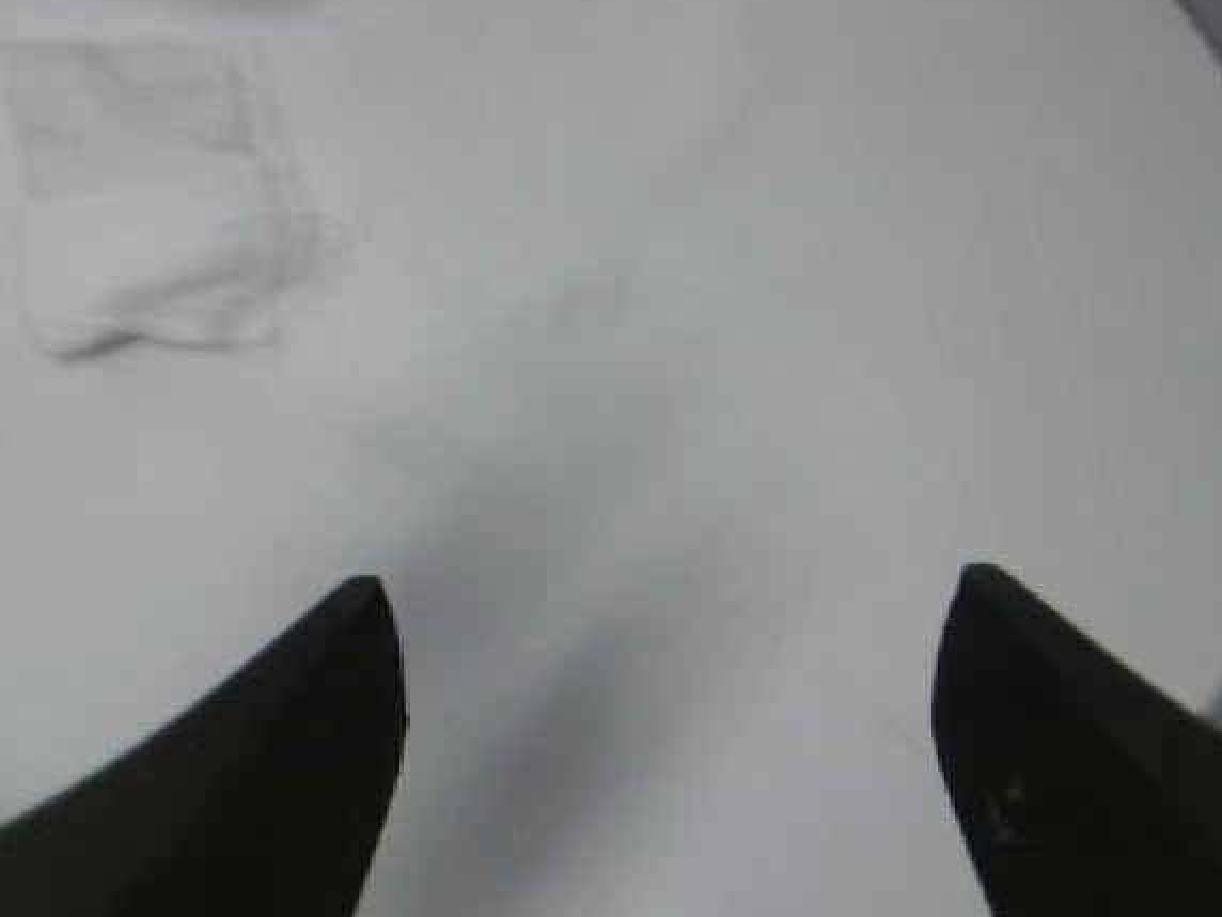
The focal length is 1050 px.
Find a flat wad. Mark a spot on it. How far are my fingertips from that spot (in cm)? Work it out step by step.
Where the fingertips would meet: pixel (678, 662), depth ≈ 12.1 cm
Flat wad: pixel (150, 193), depth ≈ 28.6 cm
Forward = object depth - fingertip depth = 28.6 - 12.1 = 16.5 cm
Right of the fingertips ≈ -14.4 cm
Down from the fingertips ≈ -9.3 cm
Distance = √(forward² + right² + down²) = √(16.5² + (-14.4)² + (-9.3)²) = 23.8 cm
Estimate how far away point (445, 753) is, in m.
0.349
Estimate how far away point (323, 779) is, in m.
0.097
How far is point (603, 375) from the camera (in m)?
0.346
